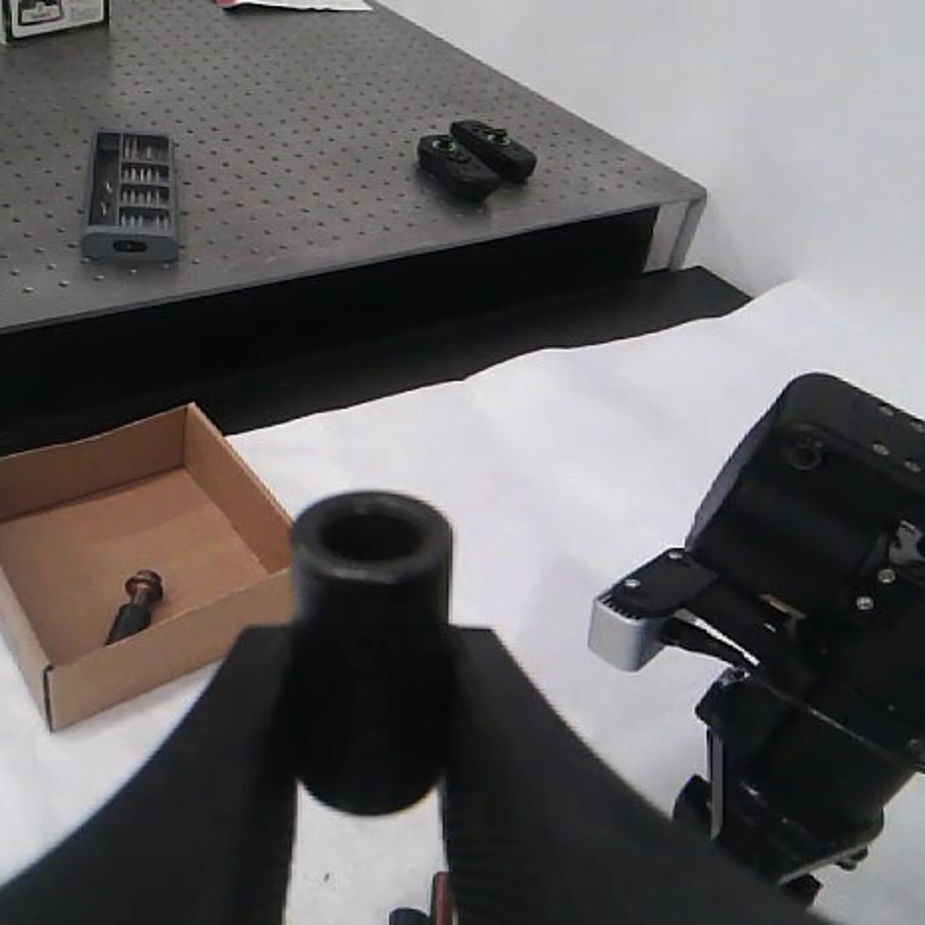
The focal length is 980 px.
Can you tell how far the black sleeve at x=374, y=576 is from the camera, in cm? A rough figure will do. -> approx. 10cm
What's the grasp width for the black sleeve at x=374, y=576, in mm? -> approx. 17mm
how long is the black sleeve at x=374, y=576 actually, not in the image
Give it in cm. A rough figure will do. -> approx. 4cm
